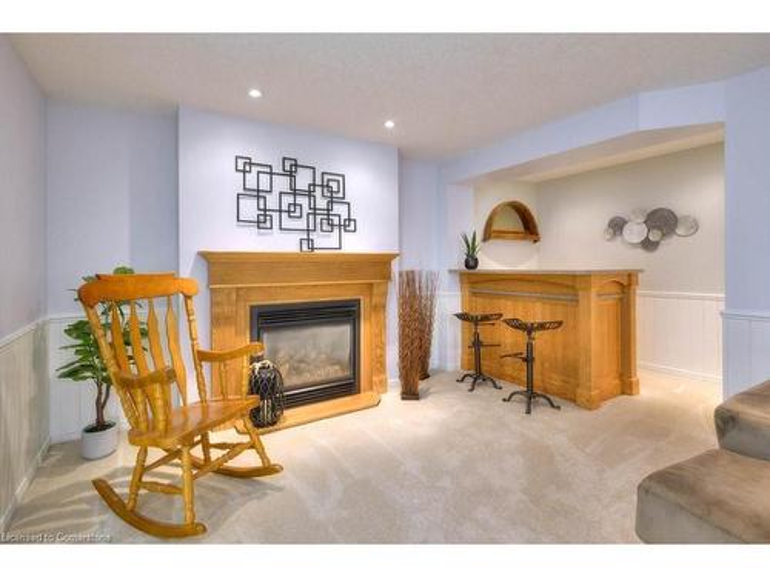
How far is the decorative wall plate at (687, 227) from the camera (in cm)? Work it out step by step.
Edge pixels: (676, 226), (699, 226)
Real span: about 23.1 cm
Apparent span = 699 - 676 = 23 px
Focal length: about 400 px
Depth = focal length * real span / apparent span = 400 * 23.1 / 23 = 401.7 cm
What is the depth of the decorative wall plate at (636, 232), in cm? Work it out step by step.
Edge pixels: (622, 232), (647, 232)
Real span: about 28.1 cm
Apparent span = 647 - 622 = 25 px
Depth = focal length * real span / apparent span = 400 * 28.1 / 25 = 449.6 cm
